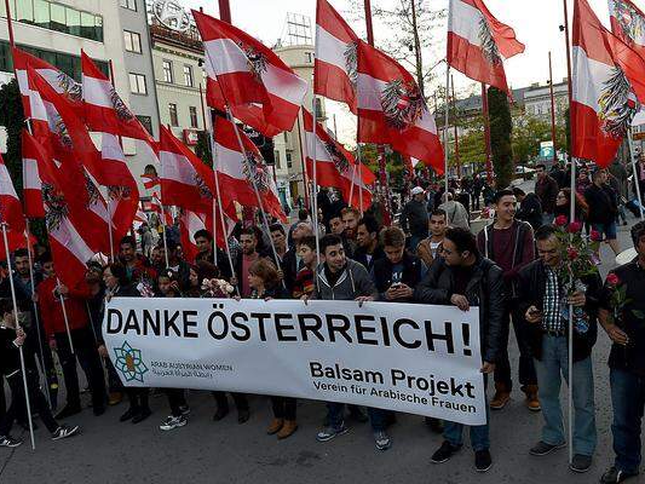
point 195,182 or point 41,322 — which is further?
point 195,182

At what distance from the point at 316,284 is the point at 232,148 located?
9.49 ft

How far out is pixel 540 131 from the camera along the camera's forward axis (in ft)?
230

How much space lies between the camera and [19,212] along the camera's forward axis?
6.03 m

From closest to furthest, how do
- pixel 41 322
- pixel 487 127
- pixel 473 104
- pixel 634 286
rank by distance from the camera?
pixel 634 286 < pixel 41 322 < pixel 487 127 < pixel 473 104

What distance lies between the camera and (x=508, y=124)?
36.8 metres

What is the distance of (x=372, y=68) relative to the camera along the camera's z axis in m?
6.33

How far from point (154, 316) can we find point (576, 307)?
150 inches

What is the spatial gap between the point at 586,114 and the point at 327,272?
2383 millimetres

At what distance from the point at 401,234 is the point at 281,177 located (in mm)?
55410

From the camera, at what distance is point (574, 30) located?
4092 mm

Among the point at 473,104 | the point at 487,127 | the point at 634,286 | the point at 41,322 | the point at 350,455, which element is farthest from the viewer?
the point at 473,104

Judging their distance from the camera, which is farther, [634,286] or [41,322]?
[41,322]

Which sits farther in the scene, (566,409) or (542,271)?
(566,409)

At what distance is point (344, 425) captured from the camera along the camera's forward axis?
17.1 ft

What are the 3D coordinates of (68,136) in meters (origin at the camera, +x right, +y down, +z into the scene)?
(-3.29, -1.37, 7.43)

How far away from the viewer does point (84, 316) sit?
6.30m

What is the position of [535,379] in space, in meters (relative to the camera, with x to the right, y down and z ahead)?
(1.92, 1.24, 5.12)

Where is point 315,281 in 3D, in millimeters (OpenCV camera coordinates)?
(-65, 354, 5134)

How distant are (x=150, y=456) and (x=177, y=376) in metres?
0.77

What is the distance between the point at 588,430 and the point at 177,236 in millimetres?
11813

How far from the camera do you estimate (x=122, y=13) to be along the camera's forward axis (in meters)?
37.0

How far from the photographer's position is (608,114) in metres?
4.20
